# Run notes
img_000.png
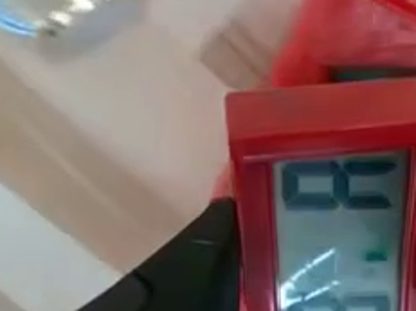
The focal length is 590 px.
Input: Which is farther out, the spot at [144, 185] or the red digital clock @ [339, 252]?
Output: the spot at [144, 185]
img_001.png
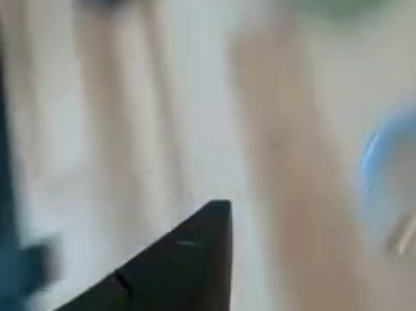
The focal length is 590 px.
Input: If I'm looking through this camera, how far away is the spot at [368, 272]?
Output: 24.0 centimetres
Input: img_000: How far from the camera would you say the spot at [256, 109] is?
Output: 9.3 centimetres
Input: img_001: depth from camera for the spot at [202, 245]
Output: 8.6 centimetres
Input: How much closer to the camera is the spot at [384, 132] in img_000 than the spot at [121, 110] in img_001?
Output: 22.5 centimetres
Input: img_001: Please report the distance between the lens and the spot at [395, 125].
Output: 23.8 centimetres
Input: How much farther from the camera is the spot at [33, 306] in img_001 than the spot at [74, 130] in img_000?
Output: 8.3 centimetres
